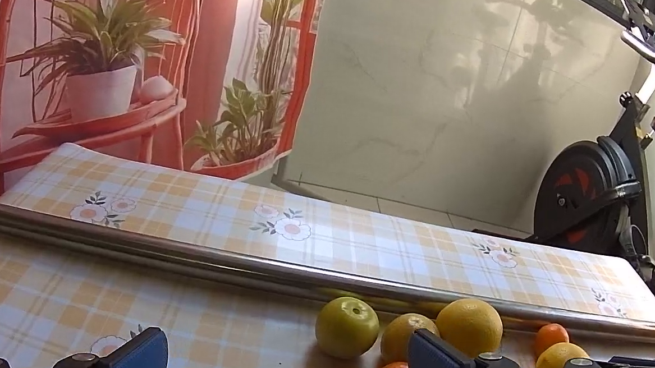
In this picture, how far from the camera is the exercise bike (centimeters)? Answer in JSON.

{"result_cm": 102.6}

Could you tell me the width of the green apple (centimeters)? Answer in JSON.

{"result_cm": 4.7}

